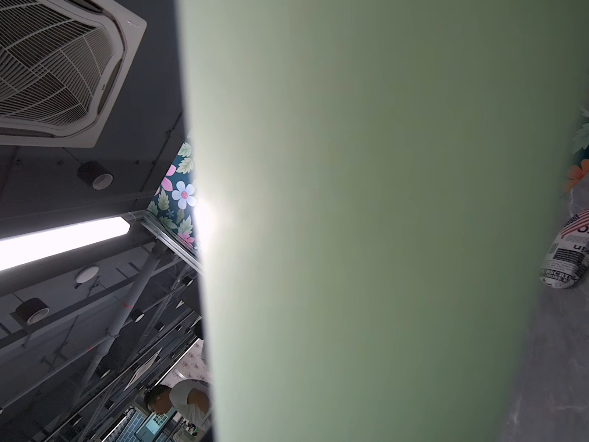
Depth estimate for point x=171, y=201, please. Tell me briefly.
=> It's 89.2cm away.
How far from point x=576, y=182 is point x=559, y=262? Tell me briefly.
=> About 32.6cm, straight-line.
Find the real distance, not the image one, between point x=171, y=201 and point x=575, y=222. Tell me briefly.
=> Roughly 107.4cm.
